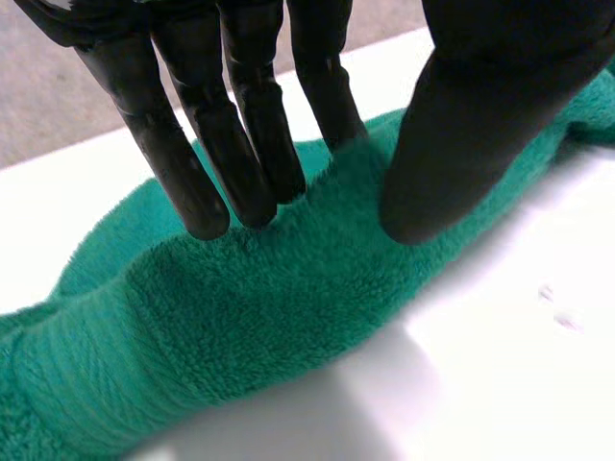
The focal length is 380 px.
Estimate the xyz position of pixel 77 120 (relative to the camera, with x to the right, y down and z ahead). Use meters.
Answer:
(-0.378, -0.185, 0.611)

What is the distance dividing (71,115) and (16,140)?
3.49 inches

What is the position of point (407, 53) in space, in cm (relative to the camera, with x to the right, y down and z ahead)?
(18.2, -33.1, 68.7)

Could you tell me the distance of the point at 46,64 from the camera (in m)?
0.56

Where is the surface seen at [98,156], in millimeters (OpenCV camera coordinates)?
(-303, -112, 541)

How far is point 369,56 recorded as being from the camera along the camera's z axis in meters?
0.71

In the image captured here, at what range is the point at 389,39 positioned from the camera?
79.8 centimetres

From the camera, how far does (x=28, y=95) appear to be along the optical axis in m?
0.57

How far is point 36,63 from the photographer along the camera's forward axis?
560 mm

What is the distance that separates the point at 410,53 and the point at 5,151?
2.287 ft

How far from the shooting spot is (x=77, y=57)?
579 mm

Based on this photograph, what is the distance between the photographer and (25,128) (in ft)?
1.92

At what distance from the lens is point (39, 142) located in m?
0.60

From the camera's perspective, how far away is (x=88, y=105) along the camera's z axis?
610mm
